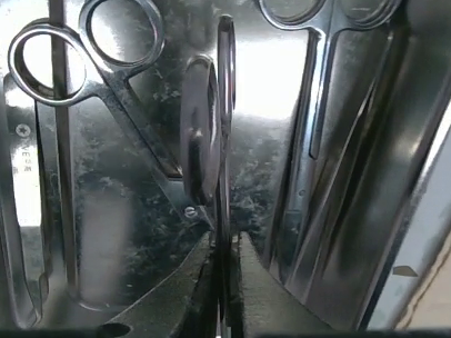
Question: how much do we shift the wrist sideways to center the fingers on the scissors at pixel (327, 18)
Tell me briefly.
Answer: I'd say 35 mm right.

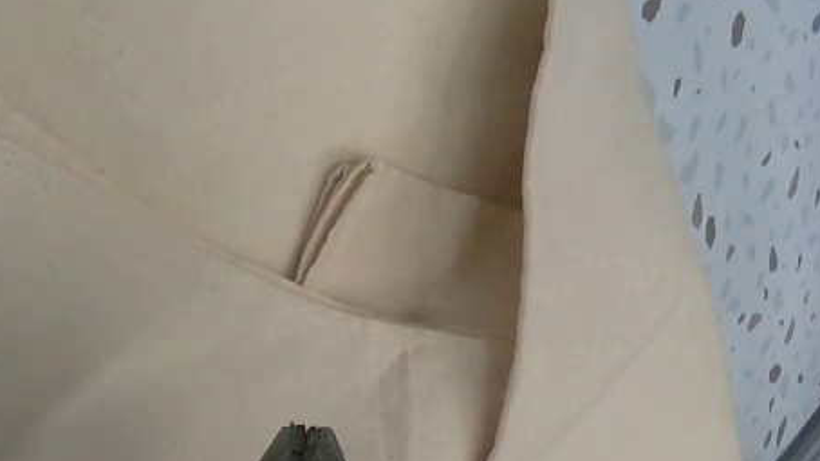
Question: how much do we shift the wrist sideways to center the fingers on the beige cloth at pixel (185, 167)
Tell me briefly.
Answer: I'd say 38 mm left.

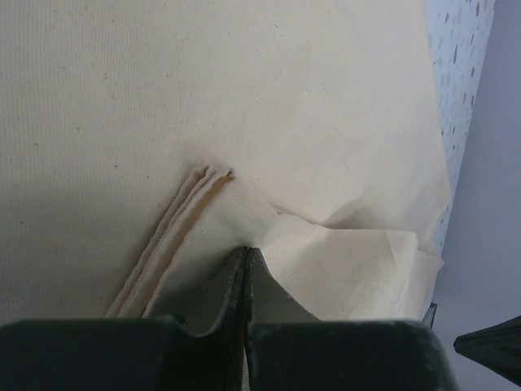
Question: how much do we shift the wrist sideways to center the fingers on the cloth at pixel (308, 95)
Tell me briefly.
Answer: I'd say 30 mm right.

